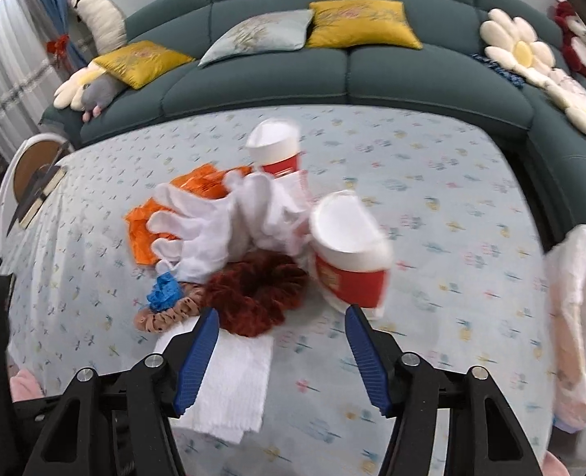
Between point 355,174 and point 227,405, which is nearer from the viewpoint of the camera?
point 227,405

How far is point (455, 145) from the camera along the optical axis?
0.983ft

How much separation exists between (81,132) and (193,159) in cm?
125.3

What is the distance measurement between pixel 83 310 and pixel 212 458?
0.795 ft

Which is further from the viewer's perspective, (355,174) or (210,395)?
(355,174)

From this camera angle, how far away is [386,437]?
0.136 metres

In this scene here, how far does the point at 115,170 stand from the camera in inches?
15.73

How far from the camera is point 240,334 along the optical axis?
0.182 m

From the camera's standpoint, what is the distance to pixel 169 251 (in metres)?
0.235

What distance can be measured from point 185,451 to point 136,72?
1.358 metres

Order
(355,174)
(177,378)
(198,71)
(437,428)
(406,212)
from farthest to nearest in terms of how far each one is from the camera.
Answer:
(198,71), (355,174), (406,212), (437,428), (177,378)

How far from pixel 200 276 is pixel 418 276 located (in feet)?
0.635

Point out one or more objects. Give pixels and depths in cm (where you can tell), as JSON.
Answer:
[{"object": "small round table", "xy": [32, 165]}, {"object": "towel", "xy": [232, 386], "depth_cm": 16.8}, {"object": "tipped cup", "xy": [350, 259], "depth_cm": 13.9}, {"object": "dark red scrunchie", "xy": [256, 292], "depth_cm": 19.9}, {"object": "teal sofa", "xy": [321, 76], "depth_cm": 66.9}, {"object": "white plastic bag", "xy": [578, 321]}]

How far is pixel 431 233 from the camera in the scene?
0.746ft

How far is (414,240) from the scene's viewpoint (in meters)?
0.227

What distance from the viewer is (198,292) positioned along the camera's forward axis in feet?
0.636

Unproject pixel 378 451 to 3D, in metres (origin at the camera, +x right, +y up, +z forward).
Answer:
(0.066, -0.158, 0.130)

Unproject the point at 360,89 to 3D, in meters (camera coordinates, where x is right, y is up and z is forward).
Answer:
(0.209, 0.453, 0.657)
